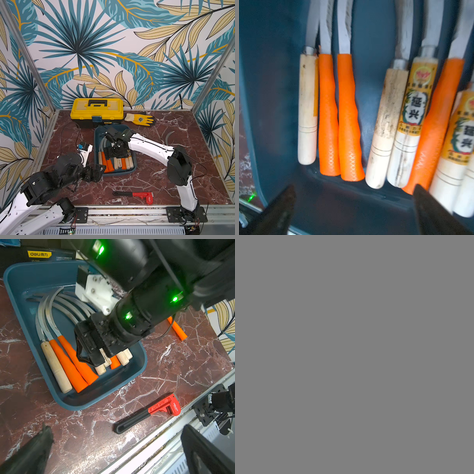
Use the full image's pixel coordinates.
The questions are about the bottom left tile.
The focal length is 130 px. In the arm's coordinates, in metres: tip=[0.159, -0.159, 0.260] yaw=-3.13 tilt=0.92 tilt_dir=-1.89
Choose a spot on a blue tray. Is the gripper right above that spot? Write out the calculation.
Blue tray: at (43, 279)
Where the gripper would land: (74, 418)
Error right in the image ≈ -0.123 m
Error up in the image ≈ 0.333 m
Image right, in the arm's axes = (cos(yaw), sin(yaw)) = (cos(-3.13), sin(-3.13)) = (-1.000, -0.012)
Image up, in the arm's axes = (-sin(yaw), cos(yaw)) = (0.012, -1.000)
Move = error right * image right + error up * image up = -0.123 * (-1.000, -0.012) + 0.333 * (0.012, -1.000) = (0.127, -0.332) m
New position = tip + move = (0.159, -0.159) + (0.127, -0.332) = (0.286, -0.491) m
Distance to move = sqrt(0.127^2 + (-0.332)^2) = 0.355 m
Lined up (within 0.02 m)? 0.355 >= 0.02, so no
